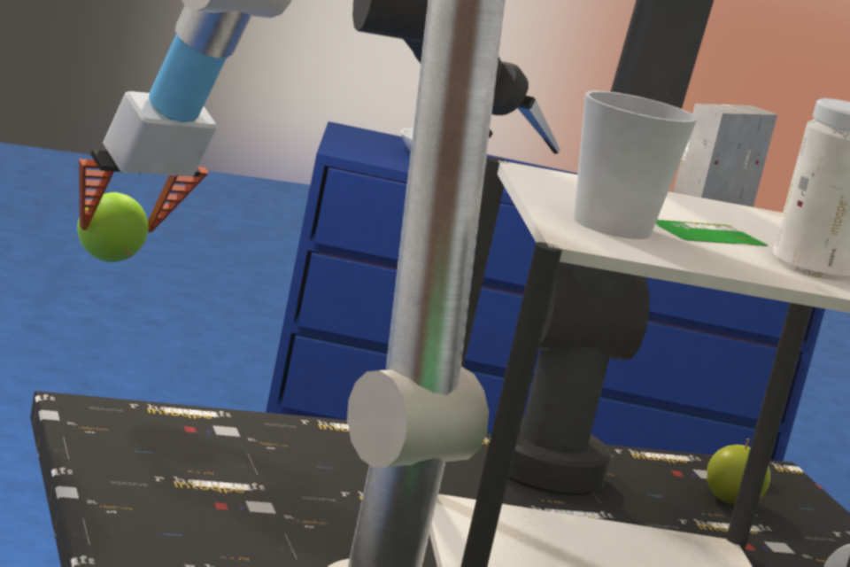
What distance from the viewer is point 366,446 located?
1.373 m

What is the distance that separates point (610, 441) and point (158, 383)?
1294mm

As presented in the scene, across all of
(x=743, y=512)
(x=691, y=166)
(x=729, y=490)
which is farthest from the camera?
(x=691, y=166)

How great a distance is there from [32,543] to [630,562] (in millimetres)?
1870

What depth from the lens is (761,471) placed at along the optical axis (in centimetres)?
170.5

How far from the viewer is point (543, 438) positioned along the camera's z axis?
179.0 cm

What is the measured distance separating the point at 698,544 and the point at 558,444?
17.0cm

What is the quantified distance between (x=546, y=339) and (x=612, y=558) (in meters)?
0.226

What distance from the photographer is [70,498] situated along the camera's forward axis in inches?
60.68

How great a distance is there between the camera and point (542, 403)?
1.786 metres

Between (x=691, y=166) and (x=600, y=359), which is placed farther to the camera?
(x=691, y=166)

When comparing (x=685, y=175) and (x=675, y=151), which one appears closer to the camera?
(x=675, y=151)

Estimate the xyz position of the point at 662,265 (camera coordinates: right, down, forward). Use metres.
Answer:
(0.173, -0.013, 1.362)

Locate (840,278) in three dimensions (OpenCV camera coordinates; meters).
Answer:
(0.319, -0.004, 1.431)

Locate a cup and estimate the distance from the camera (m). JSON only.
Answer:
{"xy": [628, 161], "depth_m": 1.397}

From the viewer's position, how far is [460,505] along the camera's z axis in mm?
1676

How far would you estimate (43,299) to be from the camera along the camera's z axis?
179.94 inches

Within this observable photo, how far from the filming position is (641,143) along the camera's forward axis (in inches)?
54.75
